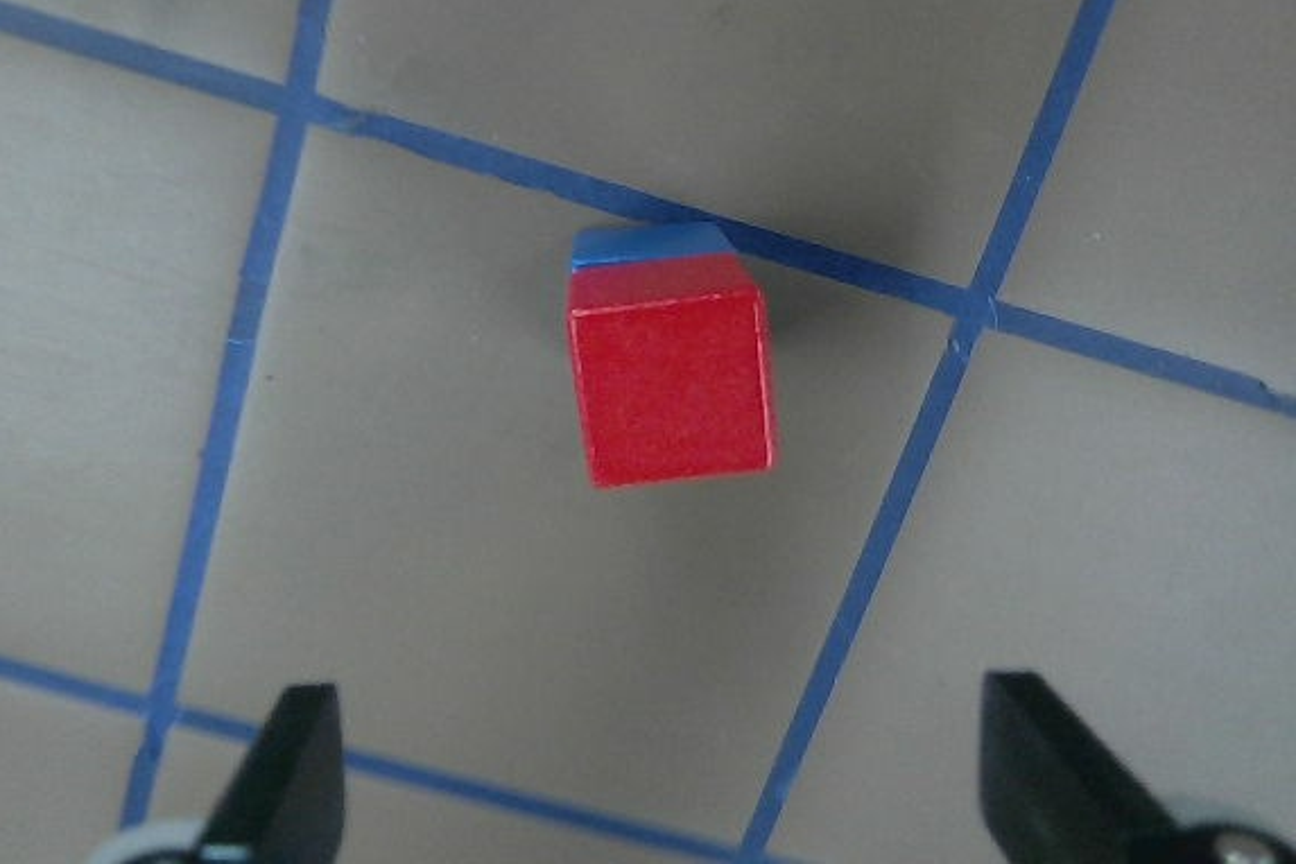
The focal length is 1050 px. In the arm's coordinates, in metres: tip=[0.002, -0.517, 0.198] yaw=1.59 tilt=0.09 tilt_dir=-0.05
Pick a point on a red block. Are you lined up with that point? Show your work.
Red block: at (666, 333)
Where the gripper would land: (629, 470)
Offset right in the picture: about 0.010 m
Offset up in the picture: about 0.036 m
Picture right, in the arm's axes = (cos(yaw), sin(yaw)) = (cos(1.59), sin(1.59)) = (-0.019, 1.000)
Picture up, in the arm's axes = (-sin(yaw), cos(yaw)) = (-1.000, -0.019)
Move = offset right * picture right + offset up * picture up = 0.010 * (-0.019, 1.000) + 0.036 * (-1.000, -0.019) = (-0.036, 0.009) m
Target = tip + move = (0.002, -0.517) + (-0.036, 0.009) = (-0.034, -0.508) m
Length of the move = sqrt((-0.036)^2 + 0.009^2) = 0.037 m
Lined up (within 0.02 m)? 0.037 >= 0.02, so no
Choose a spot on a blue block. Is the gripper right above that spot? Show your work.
Blue block: at (666, 240)
Where the gripper would land: (629, 470)
Offset right in the picture: about 0.014 m
Offset up in the picture: about 0.051 m
Picture right, in the arm's axes = (cos(yaw), sin(yaw)) = (cos(1.59), sin(1.59)) = (-0.019, 1.000)
Picture up, in the arm's axes = (-sin(yaw), cos(yaw)) = (-1.000, -0.019)
Move = offset right * picture right + offset up * picture up = 0.014 * (-0.019, 1.000) + 0.051 * (-1.000, -0.019) = (-0.051, 0.013) m
Target = tip + move = (0.002, -0.517) + (-0.051, 0.013) = (-0.049, -0.504) m
Length of the move = sqrt((-0.051)^2 + 0.013^2) = 0.053 m
Lined up (within 0.02 m)? 0.053 >= 0.02, so no
